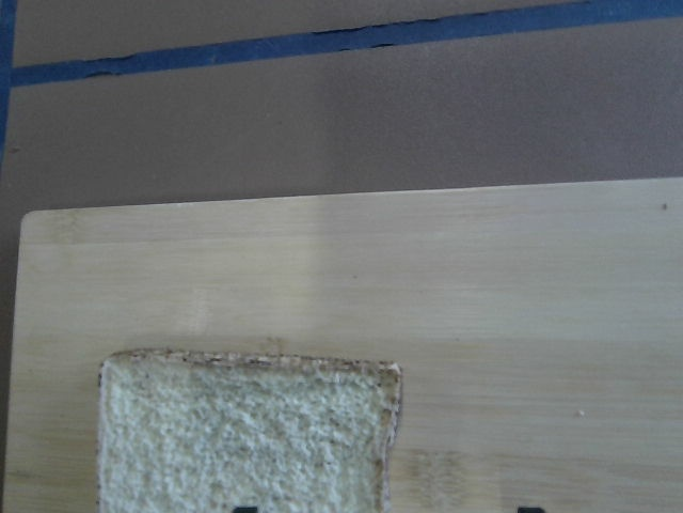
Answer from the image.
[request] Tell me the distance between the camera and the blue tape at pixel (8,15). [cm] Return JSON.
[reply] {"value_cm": 25.0}
